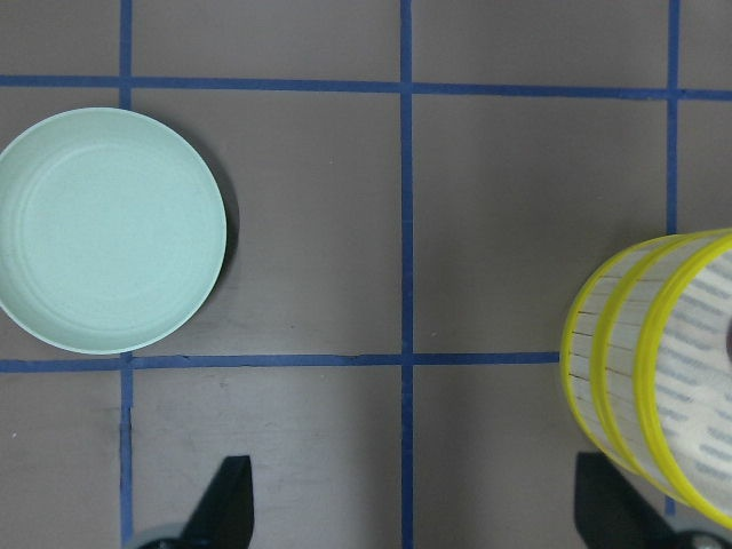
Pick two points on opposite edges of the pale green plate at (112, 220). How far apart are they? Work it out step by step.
True span: about 19.8 cm
Edges: (112, 109), (112, 352)
Span in the image = 352 - 109 = 243 px
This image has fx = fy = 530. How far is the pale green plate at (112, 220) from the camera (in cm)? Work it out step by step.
Depth = focal length * true span / span in the image = 530 * 19.8 / 243 = 43.2 cm
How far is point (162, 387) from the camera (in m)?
0.454
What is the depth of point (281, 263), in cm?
46.1
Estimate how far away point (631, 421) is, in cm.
37.2
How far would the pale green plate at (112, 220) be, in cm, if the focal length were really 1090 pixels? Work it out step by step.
Depth = focal length * true span / span in the image = 1090 * 19.8 / 243 = 88.8 cm
